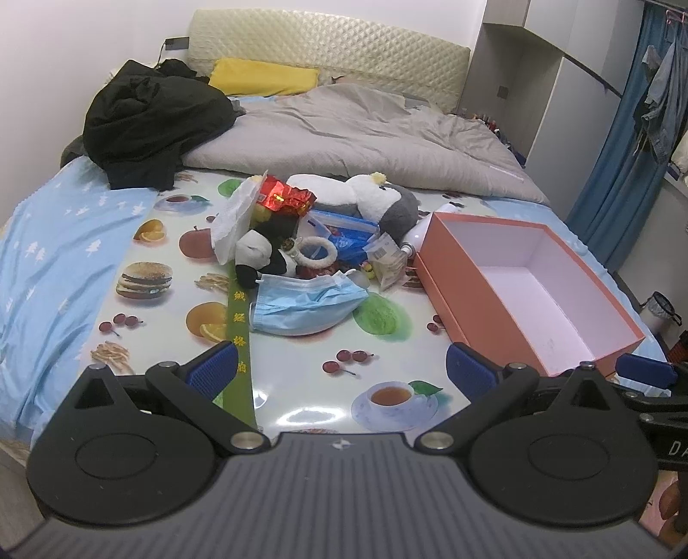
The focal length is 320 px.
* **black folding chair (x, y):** not in the image
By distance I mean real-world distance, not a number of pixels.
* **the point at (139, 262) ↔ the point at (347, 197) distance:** 39.0 centimeters
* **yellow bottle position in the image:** not found
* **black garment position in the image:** (151, 125)
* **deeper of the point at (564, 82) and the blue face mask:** the point at (564, 82)
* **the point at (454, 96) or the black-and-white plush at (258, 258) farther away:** the point at (454, 96)
